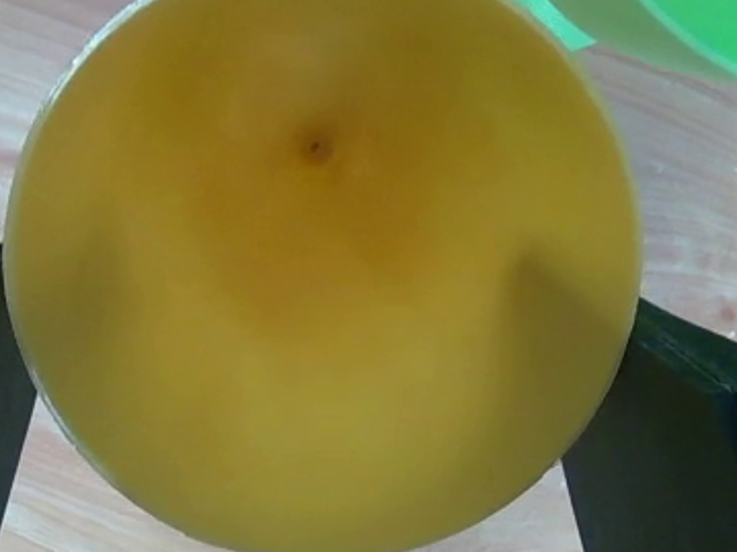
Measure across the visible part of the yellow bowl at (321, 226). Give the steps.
True size ≈ 8.2 cm
Opposite edges: (14, 316), (634, 192)
Size in pixels = sqrt((634 - 14)^2 + (316 - 192)^2) = 632 px
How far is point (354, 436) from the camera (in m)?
0.12
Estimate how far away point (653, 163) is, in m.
0.26
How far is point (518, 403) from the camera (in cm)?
11.5
